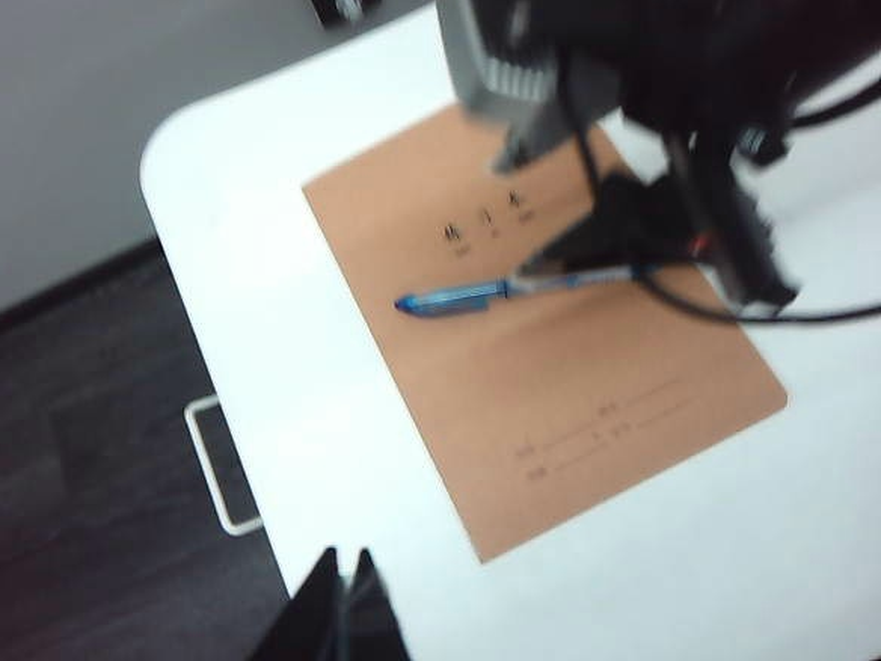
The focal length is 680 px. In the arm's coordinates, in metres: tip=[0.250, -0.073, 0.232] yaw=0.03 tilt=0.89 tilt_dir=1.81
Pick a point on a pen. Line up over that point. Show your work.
Pen: at (469, 298)
Going straight down, the gripper lands at: (525, 566)
Offset right in the picture ≈ -0.025 m
Offset up in the picture ≈ 0.142 m
Picture right, in the arm's axes = (cos(yaw), sin(yaw)) = (cos(0.03), sin(0.03)) = (1.000, 0.030)
Picture up, in the arm's axes = (-sin(yaw), cos(yaw)) = (-0.030, 1.000)
Move = offset right · picture right + offset up · picture up = -0.025 · (1.000, 0.030) + 0.142 · (-0.030, 1.000) = (-0.029, 0.141) m
Goal = tip + move = (0.250, -0.073) + (-0.029, 0.141) = (0.221, 0.068) m
Length of the move = √((-0.029)² + 0.141²) = 0.144 m
Lined up to begin with (within 0.02 m)? 0.144 ≥ 0.02, so no
